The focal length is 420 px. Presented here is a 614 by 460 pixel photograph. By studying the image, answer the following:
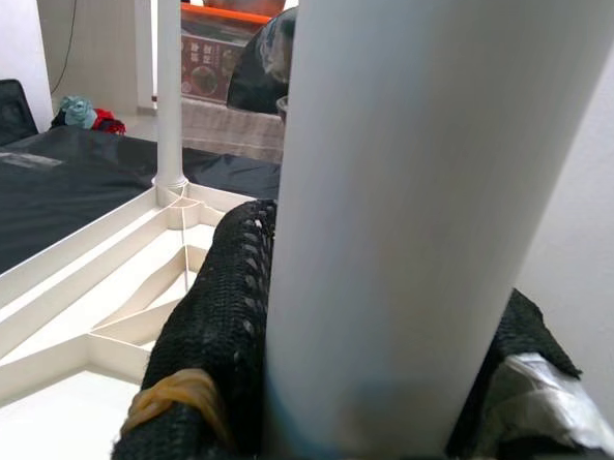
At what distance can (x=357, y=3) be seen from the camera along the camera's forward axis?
0.052 meters

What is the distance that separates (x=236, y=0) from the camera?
3.777ft

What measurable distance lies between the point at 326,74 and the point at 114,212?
21.61 inches

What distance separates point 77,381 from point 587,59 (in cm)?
39.1

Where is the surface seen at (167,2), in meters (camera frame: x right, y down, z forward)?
(-0.171, -0.278, 0.499)

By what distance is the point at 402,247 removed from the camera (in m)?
0.062

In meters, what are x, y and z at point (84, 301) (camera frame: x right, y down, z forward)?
(-0.236, 0.076, 0.439)

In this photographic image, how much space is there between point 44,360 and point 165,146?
13.06 inches

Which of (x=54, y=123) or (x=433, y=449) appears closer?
(x=433, y=449)

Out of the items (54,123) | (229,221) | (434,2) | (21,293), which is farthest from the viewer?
(54,123)

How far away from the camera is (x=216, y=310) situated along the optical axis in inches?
2.39

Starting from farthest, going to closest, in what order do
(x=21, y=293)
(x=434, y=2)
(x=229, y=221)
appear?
1. (x=21, y=293)
2. (x=229, y=221)
3. (x=434, y=2)

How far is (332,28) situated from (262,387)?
0.052 m

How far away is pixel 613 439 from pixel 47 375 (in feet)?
1.258

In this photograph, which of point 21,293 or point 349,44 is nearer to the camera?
point 349,44

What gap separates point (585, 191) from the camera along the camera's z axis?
0.396 m

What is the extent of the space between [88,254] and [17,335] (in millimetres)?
136

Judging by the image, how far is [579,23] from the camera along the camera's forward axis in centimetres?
5.0

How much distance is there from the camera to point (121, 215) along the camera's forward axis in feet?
1.830

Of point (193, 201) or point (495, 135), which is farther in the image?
point (193, 201)

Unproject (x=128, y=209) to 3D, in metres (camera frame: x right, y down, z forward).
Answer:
(-0.246, -0.029, 0.571)

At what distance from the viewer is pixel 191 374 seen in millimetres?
63

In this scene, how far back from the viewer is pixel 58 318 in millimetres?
413
